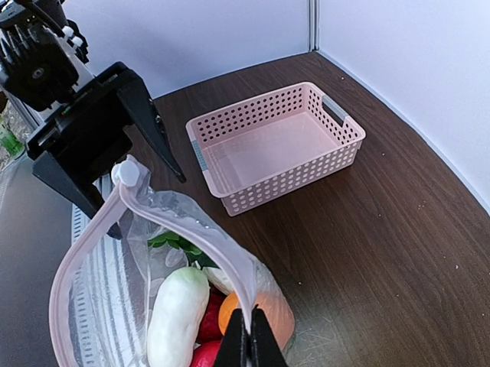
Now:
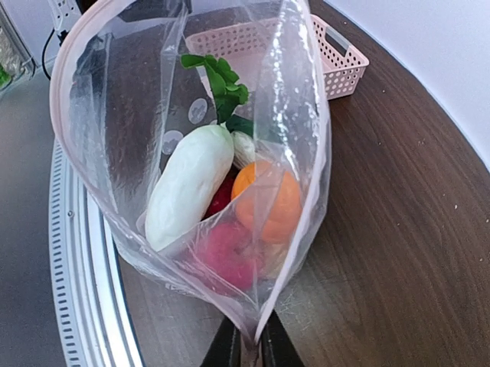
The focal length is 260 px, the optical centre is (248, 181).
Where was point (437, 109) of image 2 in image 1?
[438, 163]
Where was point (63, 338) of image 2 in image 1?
out of view
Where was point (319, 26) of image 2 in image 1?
[316, 95]
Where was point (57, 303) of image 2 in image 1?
out of view
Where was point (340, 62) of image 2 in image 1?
[338, 132]
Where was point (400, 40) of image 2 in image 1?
[397, 92]
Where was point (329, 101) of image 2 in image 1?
[329, 176]
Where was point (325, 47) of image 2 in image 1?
[322, 116]
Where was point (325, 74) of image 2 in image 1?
[321, 156]
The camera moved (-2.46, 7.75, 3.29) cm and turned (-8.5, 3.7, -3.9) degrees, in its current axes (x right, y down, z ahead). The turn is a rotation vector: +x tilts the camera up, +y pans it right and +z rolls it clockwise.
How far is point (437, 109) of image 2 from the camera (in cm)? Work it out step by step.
Same point in image 1: (438, 163)
Lens distortion: too large to triangulate
Estimated depth ≈ 46.1 cm
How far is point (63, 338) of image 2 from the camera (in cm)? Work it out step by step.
Same point in image 1: out of view, so can't triangulate
Estimated depth ≈ 26.3 cm
